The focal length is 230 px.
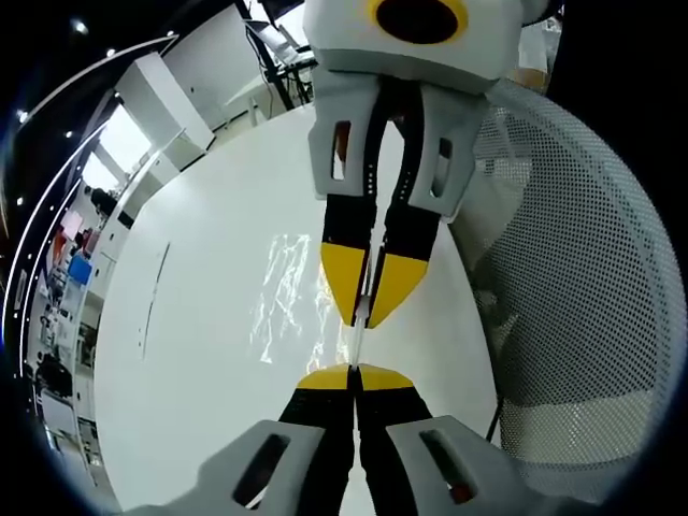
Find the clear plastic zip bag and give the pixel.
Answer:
(288,294)

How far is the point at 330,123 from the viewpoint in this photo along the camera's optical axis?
91 millimetres

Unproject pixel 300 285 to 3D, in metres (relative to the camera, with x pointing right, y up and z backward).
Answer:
(-0.060, -0.033, -0.271)

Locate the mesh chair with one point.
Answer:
(581, 301)

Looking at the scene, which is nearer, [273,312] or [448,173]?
[448,173]

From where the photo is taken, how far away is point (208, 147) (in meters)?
3.189

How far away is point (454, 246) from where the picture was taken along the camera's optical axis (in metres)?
0.237

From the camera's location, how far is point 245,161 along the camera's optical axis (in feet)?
1.679

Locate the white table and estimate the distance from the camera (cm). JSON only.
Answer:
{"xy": [194, 323], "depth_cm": 29.4}

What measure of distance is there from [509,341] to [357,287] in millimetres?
172

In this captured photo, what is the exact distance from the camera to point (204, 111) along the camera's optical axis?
10.375ft

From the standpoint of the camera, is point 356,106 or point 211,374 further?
point 211,374

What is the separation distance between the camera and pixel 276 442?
4.8cm

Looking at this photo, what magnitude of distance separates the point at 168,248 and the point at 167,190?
49.8 centimetres

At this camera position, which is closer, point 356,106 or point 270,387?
point 356,106

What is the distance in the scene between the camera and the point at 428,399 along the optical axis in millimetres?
170

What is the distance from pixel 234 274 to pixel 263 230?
3.29 inches

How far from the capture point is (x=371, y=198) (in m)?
0.107

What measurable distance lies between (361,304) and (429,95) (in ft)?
0.374

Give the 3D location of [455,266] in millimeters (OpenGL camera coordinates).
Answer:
(113, -8, -226)
